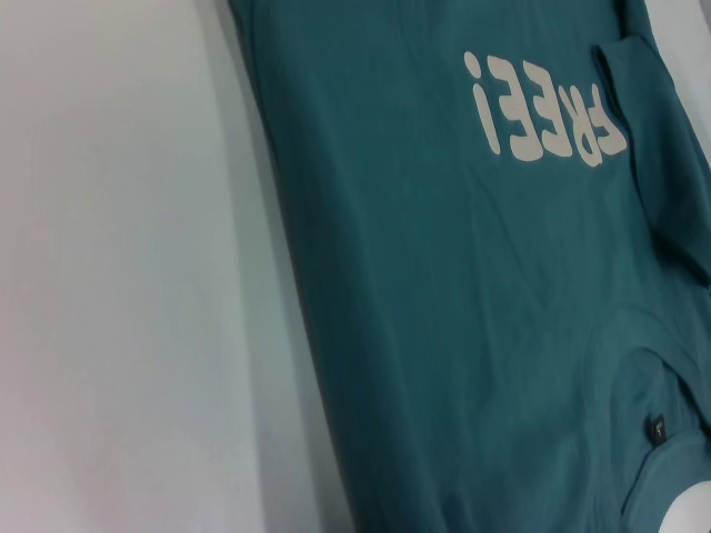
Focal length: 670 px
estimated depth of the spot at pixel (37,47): 6 inches
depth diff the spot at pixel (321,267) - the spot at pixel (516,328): -3 inches
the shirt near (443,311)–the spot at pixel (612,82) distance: 12 inches
